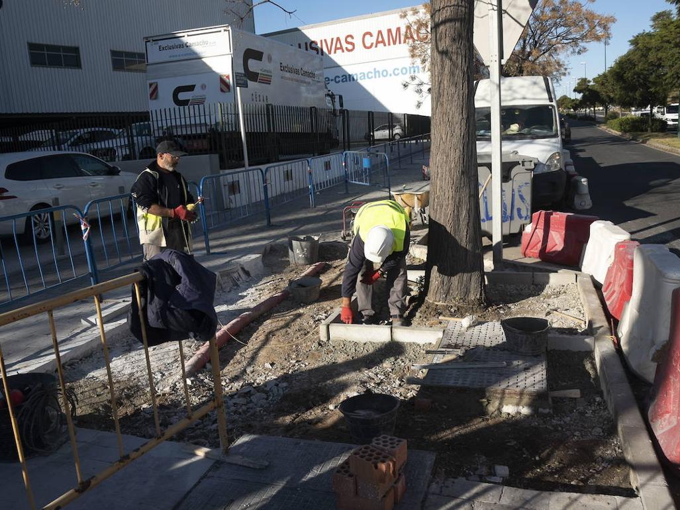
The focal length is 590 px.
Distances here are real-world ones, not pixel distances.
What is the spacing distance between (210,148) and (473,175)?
9.49 metres

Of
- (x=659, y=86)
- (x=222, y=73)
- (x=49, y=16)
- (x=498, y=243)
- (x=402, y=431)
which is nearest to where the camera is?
(x=402, y=431)

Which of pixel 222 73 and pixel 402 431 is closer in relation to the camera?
pixel 402 431

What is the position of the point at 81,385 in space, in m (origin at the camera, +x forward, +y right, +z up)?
(4.95, -2.20, -1.11)

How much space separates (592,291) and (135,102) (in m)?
26.3

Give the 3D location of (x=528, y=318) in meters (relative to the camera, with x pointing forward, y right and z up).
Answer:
(4.99, 1.59, -0.53)

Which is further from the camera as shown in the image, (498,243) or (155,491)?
(498,243)

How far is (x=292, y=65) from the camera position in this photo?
1847 centimetres

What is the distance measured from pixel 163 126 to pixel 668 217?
11.4 metres

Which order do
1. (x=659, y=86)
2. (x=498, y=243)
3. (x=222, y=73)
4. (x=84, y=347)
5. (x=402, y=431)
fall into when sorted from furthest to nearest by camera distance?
(x=659, y=86), (x=222, y=73), (x=498, y=243), (x=84, y=347), (x=402, y=431)

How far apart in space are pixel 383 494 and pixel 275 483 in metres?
0.73

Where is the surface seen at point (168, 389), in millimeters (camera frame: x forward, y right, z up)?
(4902, -1441, -1132)

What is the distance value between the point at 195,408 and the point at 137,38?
2721 cm

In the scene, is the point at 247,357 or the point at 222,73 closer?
the point at 247,357

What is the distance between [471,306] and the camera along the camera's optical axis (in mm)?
6185

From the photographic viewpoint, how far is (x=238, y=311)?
679 cm

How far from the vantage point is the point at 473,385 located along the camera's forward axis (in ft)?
14.2

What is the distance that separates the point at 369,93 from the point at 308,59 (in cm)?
887

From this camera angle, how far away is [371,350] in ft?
17.9

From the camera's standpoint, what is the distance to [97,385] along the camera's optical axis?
4960 mm

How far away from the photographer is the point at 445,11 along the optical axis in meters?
6.01

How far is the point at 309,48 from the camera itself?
2929cm

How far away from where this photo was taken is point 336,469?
342 centimetres
